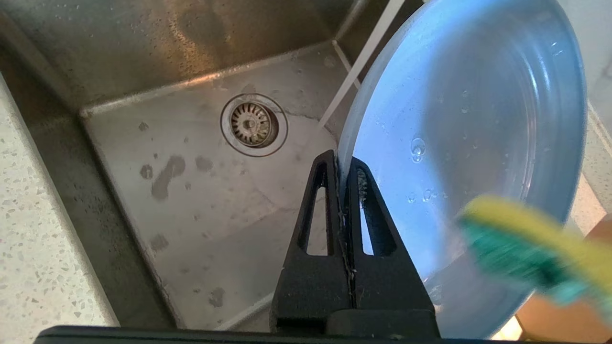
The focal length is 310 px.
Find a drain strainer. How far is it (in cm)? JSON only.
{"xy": [254, 120], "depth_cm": 54.2}
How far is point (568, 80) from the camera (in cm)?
19.5
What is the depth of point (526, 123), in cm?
21.3
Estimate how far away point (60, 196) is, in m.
0.247
